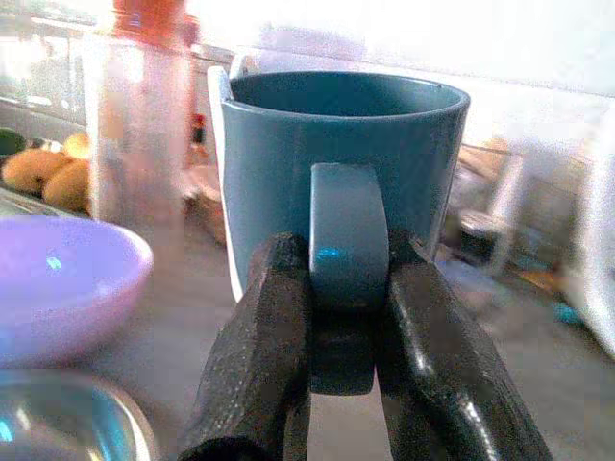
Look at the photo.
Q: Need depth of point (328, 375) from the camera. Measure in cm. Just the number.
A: 7.8
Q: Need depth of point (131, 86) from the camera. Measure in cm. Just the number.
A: 31.3
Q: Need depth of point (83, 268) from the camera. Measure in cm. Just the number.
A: 28.4
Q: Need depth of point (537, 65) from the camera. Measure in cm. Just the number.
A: 48.3
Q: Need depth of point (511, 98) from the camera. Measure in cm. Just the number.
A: 49.5
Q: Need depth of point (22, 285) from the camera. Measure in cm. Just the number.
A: 26.7
